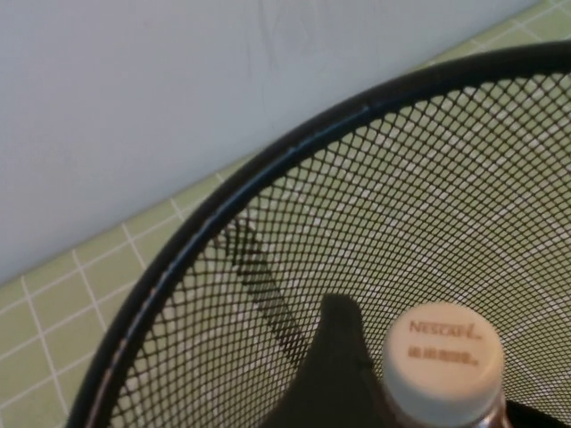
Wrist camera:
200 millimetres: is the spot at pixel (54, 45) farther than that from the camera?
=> Yep.
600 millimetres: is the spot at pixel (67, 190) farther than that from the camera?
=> Nope.
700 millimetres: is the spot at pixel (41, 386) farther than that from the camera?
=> Nope.
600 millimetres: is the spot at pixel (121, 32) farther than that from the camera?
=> Nope.
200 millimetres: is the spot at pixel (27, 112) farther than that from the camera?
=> Yep.
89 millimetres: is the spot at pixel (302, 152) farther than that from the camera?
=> Yep.
